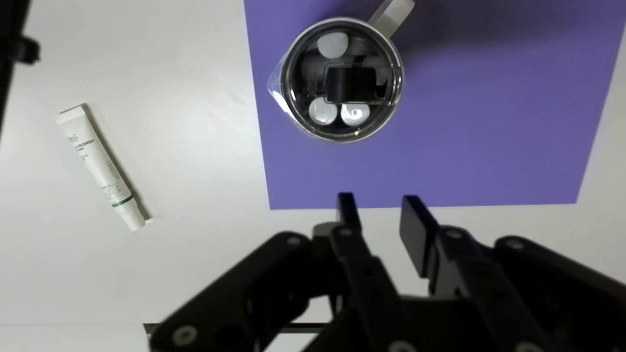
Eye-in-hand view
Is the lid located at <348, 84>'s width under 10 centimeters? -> yes
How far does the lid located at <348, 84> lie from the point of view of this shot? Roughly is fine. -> 25 centimeters
